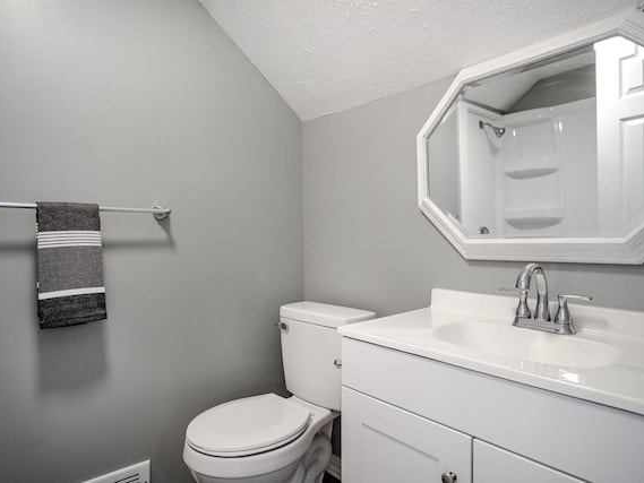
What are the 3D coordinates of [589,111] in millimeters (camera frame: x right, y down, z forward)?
(765, -373, 1008)

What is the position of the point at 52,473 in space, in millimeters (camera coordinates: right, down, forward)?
(-873, 753, 1196)

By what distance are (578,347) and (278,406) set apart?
104 cm

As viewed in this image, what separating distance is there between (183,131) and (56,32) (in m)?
0.48

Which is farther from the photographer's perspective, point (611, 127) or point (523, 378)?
point (611, 127)

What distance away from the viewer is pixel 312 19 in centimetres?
136

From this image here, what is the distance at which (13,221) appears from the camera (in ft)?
3.77

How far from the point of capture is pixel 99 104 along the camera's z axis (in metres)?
1.30

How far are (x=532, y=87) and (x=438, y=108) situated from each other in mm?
306

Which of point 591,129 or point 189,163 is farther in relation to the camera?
point 189,163

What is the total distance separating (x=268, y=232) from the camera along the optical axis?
5.79 ft

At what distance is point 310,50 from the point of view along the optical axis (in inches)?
58.8

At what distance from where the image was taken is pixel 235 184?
1.65m

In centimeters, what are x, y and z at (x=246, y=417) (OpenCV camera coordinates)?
(-28, 64, 132)

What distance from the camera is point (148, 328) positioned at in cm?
139

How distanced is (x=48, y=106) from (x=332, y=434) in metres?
1.70

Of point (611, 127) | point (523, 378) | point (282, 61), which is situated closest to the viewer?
point (523, 378)

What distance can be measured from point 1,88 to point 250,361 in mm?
1329

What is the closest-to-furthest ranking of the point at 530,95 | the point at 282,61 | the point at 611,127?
the point at 611,127 → the point at 530,95 → the point at 282,61

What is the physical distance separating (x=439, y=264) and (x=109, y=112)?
1323 mm

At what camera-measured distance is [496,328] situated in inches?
42.6

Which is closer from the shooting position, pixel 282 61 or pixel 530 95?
pixel 530 95

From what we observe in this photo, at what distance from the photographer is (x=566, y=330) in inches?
38.3
